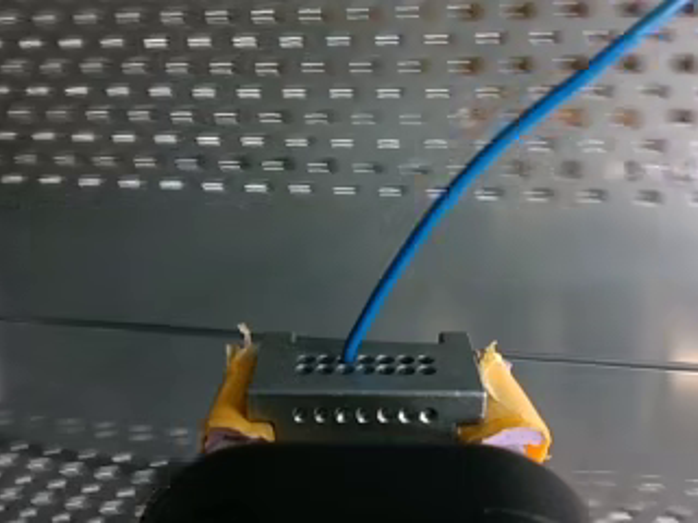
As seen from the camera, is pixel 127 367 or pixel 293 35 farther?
pixel 127 367

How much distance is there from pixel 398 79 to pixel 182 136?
98 millimetres

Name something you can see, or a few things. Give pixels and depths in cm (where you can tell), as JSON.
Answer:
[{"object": "blue cable", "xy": [459, 186]}, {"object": "grey metal connector", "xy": [363, 382]}, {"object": "perforated table", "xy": [110, 99], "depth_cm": 29.4}]

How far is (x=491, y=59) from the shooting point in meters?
0.260

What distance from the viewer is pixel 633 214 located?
0.857ft

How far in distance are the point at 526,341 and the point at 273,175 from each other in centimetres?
13.1

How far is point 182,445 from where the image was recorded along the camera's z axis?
32.6cm

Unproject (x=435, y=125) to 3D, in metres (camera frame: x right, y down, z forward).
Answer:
(0.035, -0.056, 0.269)

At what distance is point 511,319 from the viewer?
0.280m

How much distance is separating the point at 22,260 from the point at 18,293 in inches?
0.68

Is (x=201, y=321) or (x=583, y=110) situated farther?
(x=201, y=321)

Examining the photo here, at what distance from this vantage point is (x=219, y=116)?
28.6 centimetres

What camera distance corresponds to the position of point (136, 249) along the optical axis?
30.8 cm

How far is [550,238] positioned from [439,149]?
5.9cm

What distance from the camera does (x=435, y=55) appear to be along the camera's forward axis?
0.263 metres

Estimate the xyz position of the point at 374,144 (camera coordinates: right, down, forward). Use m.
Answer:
(0.011, -0.049, 0.276)

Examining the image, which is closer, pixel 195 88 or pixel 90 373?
pixel 195 88

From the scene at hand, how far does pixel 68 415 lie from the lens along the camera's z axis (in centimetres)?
33.5
